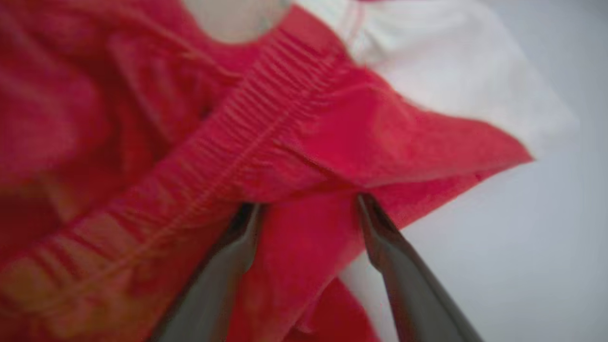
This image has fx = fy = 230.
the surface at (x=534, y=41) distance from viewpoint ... 12.4 centimetres
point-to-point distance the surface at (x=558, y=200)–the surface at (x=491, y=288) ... 6.7 centimetres
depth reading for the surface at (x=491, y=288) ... 12.5 centimetres
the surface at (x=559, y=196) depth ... 13.1 centimetres
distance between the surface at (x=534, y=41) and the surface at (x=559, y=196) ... 9.1 centimetres
